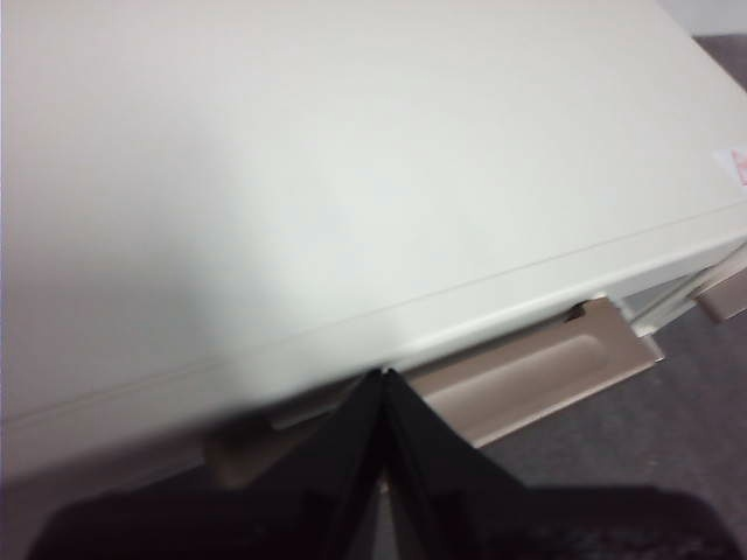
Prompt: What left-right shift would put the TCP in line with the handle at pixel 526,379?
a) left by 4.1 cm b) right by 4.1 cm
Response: b

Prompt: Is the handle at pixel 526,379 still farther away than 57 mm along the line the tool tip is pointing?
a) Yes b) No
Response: b

